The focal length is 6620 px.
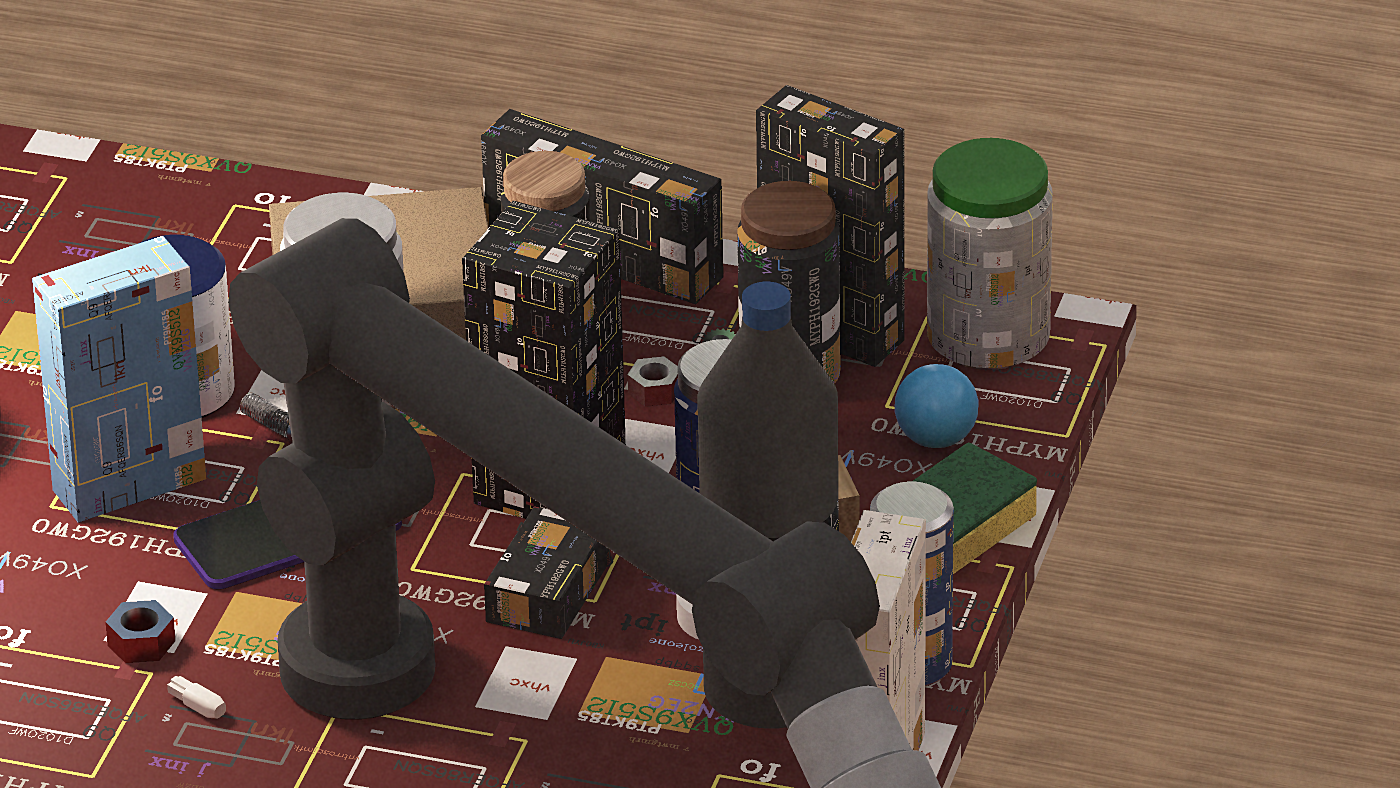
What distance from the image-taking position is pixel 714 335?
4.560 m

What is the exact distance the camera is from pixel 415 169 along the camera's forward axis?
248.10 inches

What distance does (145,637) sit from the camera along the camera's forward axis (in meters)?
4.294

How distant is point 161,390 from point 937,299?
0.539 meters

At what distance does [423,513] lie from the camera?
14.524 feet

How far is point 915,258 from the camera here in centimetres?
617.2

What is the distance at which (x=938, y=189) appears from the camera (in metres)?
4.479

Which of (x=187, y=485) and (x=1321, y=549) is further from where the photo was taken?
(x=1321, y=549)

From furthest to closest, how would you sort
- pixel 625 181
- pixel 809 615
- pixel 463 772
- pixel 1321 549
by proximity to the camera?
pixel 1321 549 → pixel 625 181 → pixel 463 772 → pixel 809 615

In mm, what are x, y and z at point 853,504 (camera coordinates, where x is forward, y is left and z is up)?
(4363, -101, -73)

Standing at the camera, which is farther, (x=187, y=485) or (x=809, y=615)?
(x=187, y=485)

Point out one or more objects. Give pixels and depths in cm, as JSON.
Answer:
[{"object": "box", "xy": [860, 198], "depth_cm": 447.1}]

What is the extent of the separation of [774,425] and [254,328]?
0.329 m

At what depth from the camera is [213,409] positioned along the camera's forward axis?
4.513m

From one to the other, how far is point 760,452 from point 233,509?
0.470 metres

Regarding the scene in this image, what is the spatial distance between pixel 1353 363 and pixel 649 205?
5.189ft

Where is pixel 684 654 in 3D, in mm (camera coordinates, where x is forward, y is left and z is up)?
(4303, 10, -169)

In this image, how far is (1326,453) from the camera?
5.922 meters
